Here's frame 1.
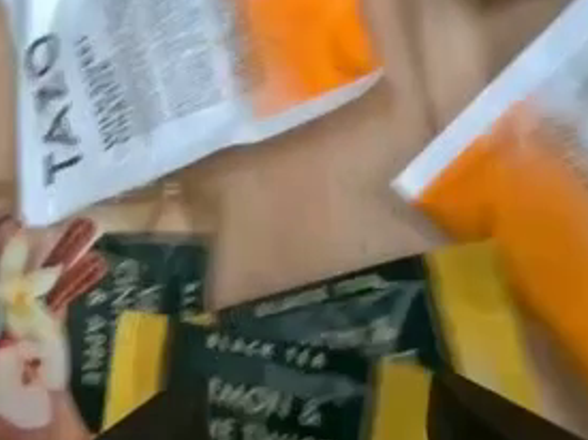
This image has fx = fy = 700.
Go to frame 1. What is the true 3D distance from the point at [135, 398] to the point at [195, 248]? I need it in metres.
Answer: 0.03
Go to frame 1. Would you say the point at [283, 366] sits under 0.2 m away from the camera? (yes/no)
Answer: yes
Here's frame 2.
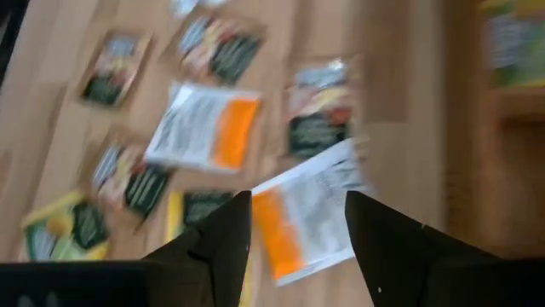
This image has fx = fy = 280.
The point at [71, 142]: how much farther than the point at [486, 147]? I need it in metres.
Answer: 0.12
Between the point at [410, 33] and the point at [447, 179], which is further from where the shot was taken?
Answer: point at [410, 33]
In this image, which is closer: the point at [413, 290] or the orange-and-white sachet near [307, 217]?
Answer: point at [413, 290]
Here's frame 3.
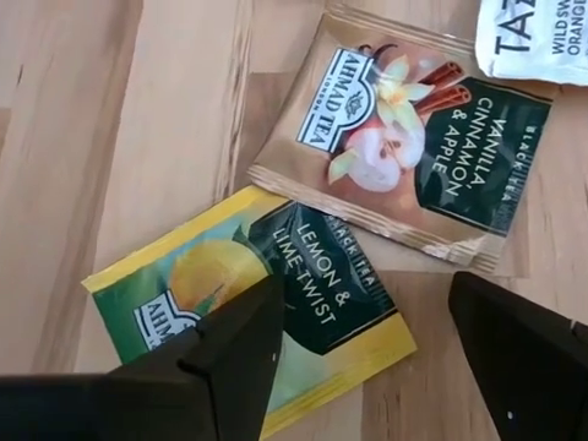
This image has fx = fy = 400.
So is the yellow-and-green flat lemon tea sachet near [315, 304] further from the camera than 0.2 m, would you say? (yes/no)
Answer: no
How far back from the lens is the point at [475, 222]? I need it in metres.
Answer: 0.09
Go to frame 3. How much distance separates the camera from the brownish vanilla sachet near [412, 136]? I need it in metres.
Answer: 0.10
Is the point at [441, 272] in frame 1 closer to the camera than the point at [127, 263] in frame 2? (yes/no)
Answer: no
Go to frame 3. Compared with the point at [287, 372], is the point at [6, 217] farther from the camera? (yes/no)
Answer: yes
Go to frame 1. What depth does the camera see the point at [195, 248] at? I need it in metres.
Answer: 0.14
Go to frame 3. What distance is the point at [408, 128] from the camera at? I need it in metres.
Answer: 0.10
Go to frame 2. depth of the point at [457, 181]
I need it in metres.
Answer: 0.16
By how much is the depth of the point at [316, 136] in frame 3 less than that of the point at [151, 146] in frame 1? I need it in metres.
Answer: 0.04
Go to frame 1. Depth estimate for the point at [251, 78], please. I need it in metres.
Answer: 0.14
